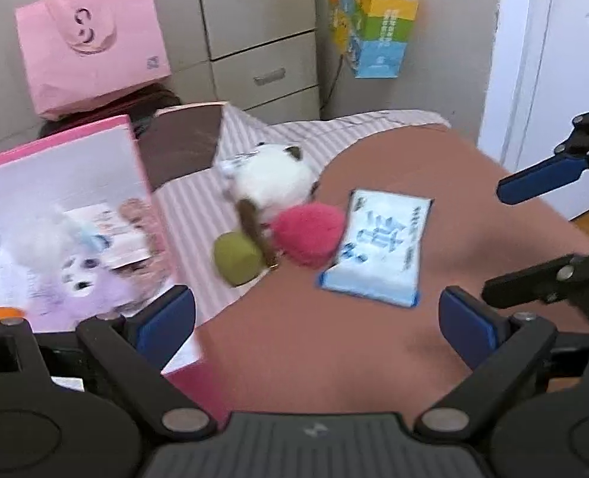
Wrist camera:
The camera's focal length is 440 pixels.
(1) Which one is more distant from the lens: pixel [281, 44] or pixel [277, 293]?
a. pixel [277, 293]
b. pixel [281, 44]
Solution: b
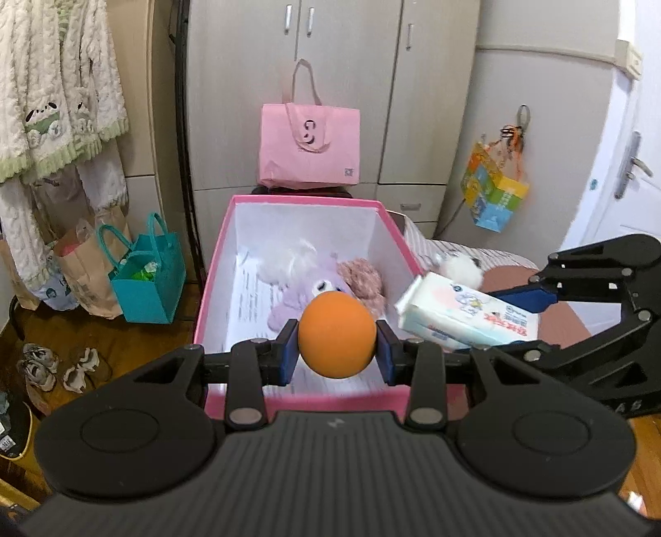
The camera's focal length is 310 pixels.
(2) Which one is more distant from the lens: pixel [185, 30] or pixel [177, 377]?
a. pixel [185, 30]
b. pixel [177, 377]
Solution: a
